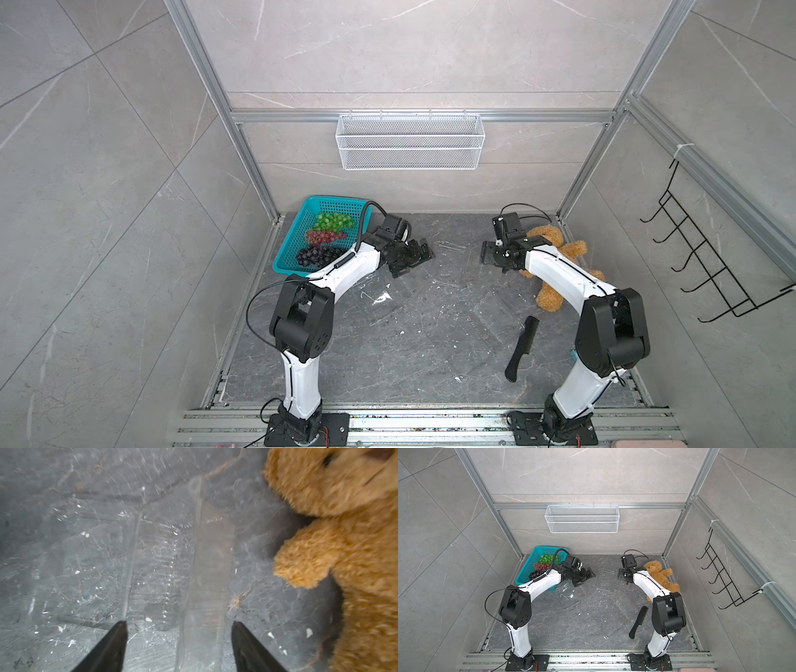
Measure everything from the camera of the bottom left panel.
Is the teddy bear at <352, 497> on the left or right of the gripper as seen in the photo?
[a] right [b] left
[a]
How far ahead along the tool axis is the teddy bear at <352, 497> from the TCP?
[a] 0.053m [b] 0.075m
[b]
